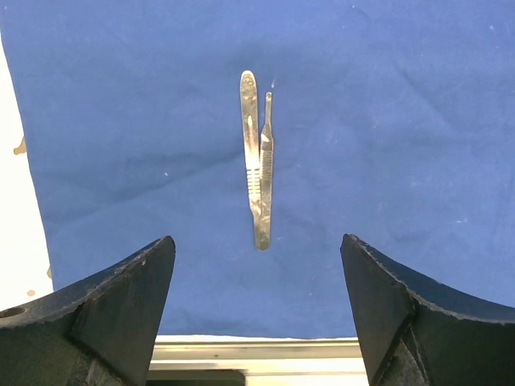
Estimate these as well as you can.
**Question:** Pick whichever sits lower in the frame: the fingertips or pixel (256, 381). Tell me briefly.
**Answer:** In the frame, pixel (256, 381) appears lower than the fingertips.

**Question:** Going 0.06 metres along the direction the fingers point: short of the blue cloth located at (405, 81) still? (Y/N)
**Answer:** Y

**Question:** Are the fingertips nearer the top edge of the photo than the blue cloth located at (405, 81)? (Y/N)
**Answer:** N.

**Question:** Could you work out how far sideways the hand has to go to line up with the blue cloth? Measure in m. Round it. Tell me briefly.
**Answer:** Something like 0.10 metres to the right.

